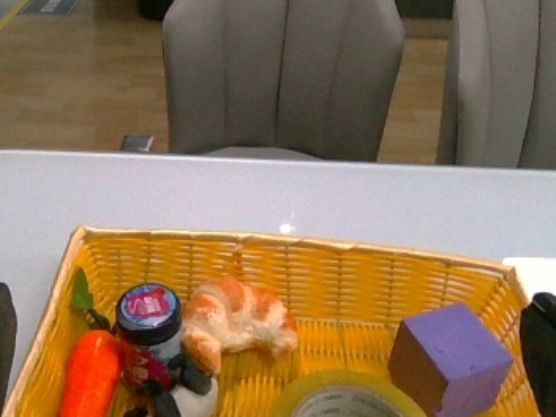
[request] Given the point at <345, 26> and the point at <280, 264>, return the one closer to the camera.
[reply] the point at <280, 264>
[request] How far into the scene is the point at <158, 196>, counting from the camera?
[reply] 73.1 cm
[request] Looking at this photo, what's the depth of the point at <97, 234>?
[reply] 52.4 cm
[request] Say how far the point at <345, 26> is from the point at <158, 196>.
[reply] 47.7 cm
